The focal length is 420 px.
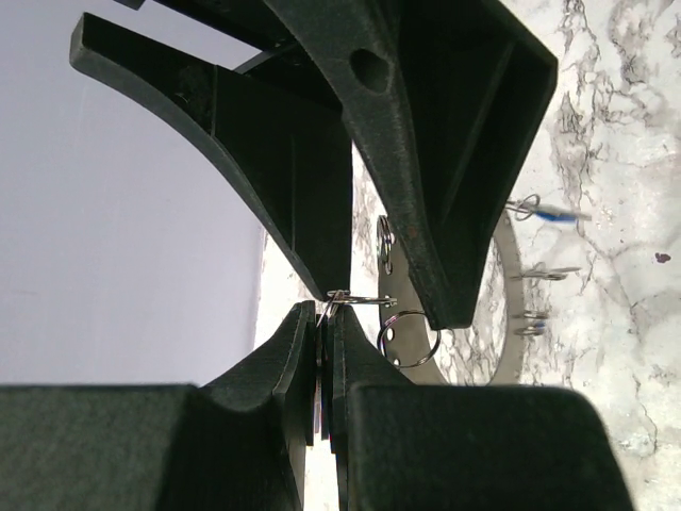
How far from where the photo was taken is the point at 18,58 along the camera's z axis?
51.5cm

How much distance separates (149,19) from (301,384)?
0.726 metres

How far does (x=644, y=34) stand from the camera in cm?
34.2

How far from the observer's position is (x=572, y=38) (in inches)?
15.10

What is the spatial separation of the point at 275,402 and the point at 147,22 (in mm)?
737

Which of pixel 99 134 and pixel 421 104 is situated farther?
pixel 99 134

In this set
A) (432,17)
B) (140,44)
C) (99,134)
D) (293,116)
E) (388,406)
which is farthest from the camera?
(99,134)

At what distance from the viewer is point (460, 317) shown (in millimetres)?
121

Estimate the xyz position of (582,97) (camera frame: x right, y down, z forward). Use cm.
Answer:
(21.4, -14.6, 37.0)

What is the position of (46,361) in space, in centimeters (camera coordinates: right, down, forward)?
(-37.6, 12.7, 52.1)

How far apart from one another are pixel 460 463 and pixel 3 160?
645 millimetres

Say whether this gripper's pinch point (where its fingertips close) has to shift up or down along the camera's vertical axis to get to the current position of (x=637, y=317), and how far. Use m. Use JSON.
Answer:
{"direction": "down", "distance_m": 0.025}

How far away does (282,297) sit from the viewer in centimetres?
66.9

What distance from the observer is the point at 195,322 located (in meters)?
0.659

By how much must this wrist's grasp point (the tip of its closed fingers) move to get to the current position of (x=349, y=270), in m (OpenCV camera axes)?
(0.009, -0.015, 0.022)

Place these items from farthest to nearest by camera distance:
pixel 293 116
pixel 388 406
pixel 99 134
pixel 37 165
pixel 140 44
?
pixel 99 134 > pixel 37 165 > pixel 293 116 > pixel 140 44 > pixel 388 406

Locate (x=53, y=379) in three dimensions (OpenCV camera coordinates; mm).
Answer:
(-370, 151, 526)

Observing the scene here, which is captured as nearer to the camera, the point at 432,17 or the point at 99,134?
the point at 432,17

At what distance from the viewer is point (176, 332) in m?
0.638

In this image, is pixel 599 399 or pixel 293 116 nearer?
pixel 293 116

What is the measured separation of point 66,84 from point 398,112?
633 mm

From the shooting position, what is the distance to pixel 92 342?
21.97 inches

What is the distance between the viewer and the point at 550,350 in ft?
1.188

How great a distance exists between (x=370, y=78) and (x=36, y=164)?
597mm

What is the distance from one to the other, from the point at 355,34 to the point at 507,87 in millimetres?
61

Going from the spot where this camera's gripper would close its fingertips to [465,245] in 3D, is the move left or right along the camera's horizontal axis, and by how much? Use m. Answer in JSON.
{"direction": "right", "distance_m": 0.042}

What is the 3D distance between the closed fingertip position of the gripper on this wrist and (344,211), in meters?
0.043
